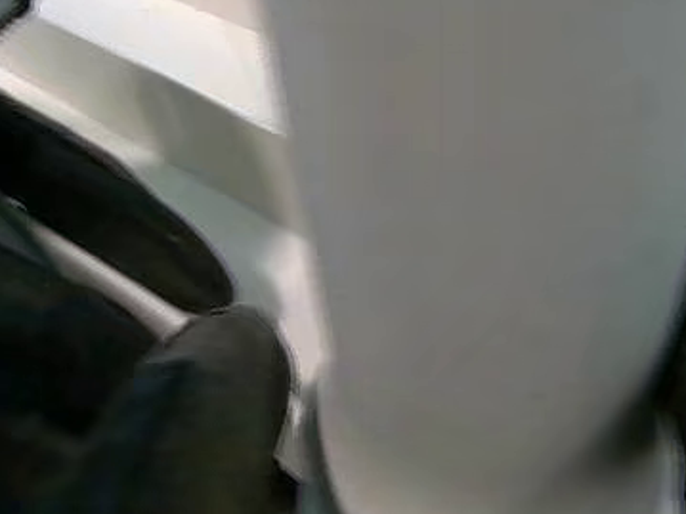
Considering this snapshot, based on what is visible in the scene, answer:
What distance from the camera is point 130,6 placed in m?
0.276

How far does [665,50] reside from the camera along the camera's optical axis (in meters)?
0.052

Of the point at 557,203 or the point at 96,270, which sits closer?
the point at 557,203

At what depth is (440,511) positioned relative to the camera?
0.263 feet

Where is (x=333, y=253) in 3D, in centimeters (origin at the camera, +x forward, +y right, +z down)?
(6.6, -0.1, 0.0)

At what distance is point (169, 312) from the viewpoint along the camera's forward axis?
161 millimetres

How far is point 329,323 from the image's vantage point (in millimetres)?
74

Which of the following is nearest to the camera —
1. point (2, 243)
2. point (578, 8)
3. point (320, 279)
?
point (578, 8)

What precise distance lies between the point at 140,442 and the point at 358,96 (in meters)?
0.036

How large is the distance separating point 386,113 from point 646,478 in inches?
2.11

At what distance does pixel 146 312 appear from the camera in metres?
0.159

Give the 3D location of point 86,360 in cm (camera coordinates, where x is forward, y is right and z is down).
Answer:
(14.1, -4.6, 1.8)

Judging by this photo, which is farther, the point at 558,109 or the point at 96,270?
the point at 96,270

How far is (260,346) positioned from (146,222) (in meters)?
0.084

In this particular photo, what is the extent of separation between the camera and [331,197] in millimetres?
62

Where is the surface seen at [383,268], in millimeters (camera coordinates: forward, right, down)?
(63, 3, 1)

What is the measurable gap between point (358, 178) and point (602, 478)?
1.69 inches

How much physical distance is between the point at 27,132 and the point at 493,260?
12.7 centimetres

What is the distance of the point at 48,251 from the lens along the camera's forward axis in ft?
0.514

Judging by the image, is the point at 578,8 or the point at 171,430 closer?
the point at 578,8

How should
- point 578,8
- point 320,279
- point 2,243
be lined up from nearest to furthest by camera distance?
point 578,8 < point 320,279 < point 2,243

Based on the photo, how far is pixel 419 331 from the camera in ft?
0.216
